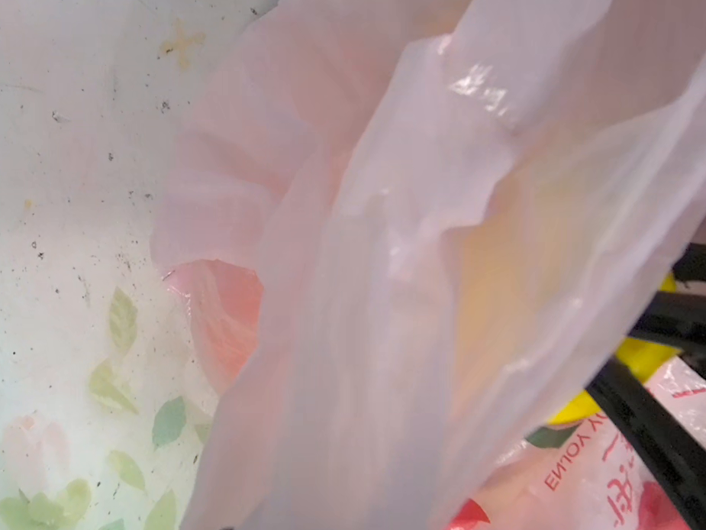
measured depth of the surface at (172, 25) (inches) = 9.8
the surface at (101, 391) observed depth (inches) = 10.0
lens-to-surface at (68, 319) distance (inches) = 9.9
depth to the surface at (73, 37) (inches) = 9.8
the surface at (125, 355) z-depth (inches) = 9.9
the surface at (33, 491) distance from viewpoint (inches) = 10.0
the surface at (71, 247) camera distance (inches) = 9.9
